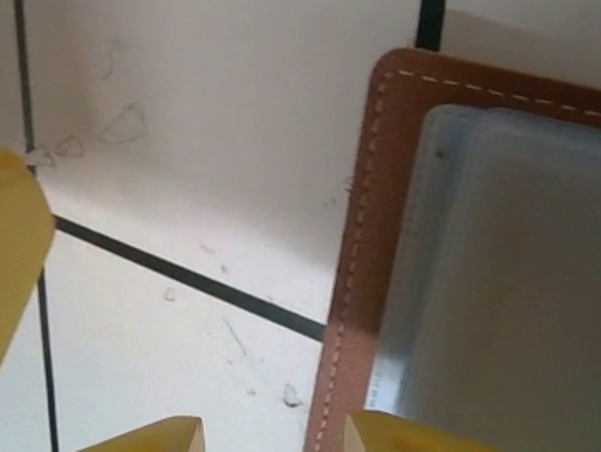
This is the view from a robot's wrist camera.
Question: What distance is the card holder near (x=368, y=300) from the camera at? I need it in mm.
Answer: 107

Question: What distance is the spot at (x=93, y=43) from the camera at? I need it in mm.
Answer: 135

Question: What distance is the spot at (x=35, y=298) from the camera at? I need it in mm.
Answer: 178

Question: What distance is the spot at (x=490, y=310) from the camera at? I need it in mm.
Answer: 88

Question: What distance is the spot at (x=495, y=197) from the camera at? I need it in mm.
Answer: 84

